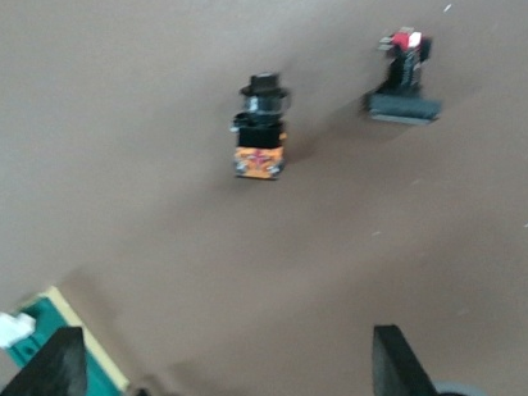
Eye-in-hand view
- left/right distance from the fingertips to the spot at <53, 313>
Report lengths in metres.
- 0.168 m left
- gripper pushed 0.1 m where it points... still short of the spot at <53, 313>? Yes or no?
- yes
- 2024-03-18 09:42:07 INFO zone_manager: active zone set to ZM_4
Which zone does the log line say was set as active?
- ZM_4
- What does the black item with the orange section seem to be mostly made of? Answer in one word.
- Plastic
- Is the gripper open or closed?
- The gripper is open.
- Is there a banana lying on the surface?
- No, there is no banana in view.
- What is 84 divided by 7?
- It is 12
